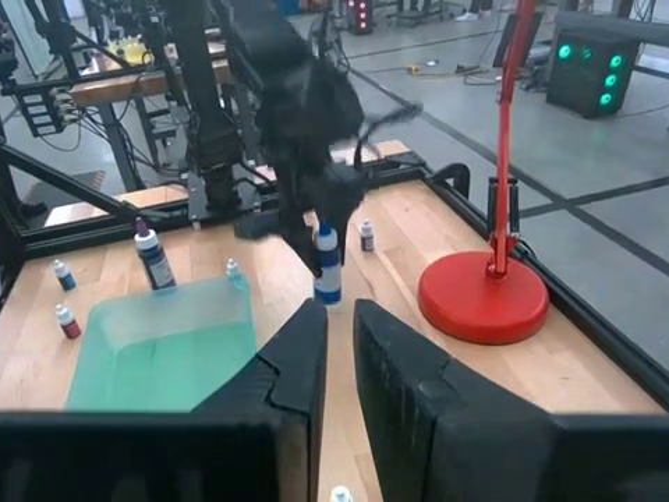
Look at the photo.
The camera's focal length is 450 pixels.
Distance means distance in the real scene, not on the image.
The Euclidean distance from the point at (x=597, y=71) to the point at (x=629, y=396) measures 3738 mm.
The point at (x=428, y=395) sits 64 mm from the camera.
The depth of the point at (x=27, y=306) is 616 mm.
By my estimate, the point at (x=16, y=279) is 676 mm from the camera.
